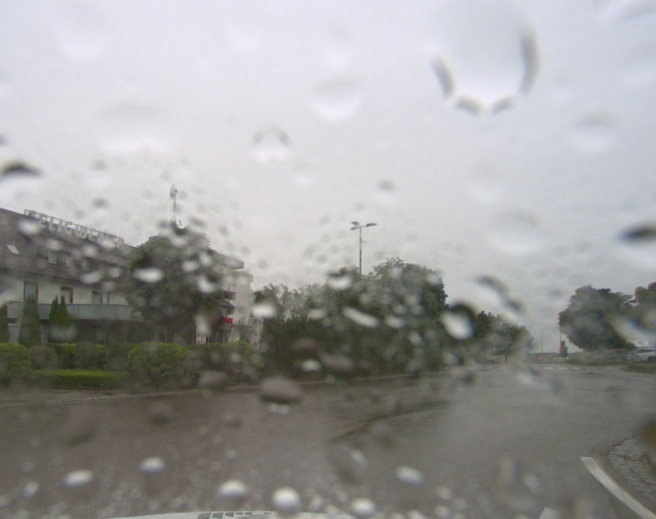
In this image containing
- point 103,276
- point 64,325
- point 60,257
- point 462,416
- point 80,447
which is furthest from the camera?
point 103,276

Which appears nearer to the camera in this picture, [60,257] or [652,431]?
[652,431]

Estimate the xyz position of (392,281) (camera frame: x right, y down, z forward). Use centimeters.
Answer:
(477, 188, 3861)

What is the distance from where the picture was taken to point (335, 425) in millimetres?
7909

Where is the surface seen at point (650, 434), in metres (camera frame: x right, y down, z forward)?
(4.76, 2.68, 7.81)

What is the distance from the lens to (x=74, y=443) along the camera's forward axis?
18.7 feet

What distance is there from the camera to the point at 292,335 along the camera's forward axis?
2052 centimetres

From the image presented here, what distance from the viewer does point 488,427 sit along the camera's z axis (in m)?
8.22

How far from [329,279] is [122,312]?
13.5 m

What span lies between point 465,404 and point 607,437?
3.88 m

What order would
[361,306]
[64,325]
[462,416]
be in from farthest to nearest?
1. [361,306]
2. [64,325]
3. [462,416]

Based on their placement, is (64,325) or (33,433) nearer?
(33,433)

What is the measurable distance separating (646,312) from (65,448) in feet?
102

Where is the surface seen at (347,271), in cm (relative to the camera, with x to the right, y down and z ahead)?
(98, 78, 3044)

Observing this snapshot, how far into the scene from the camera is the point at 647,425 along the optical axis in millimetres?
8686

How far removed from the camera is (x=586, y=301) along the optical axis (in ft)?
186

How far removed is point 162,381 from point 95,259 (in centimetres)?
2483

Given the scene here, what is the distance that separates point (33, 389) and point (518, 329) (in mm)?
85927

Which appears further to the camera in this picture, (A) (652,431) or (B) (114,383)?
(B) (114,383)

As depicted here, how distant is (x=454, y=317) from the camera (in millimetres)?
54134

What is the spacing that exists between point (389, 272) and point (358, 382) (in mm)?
17525

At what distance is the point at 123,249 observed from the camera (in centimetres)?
4316

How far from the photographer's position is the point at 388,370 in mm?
26357
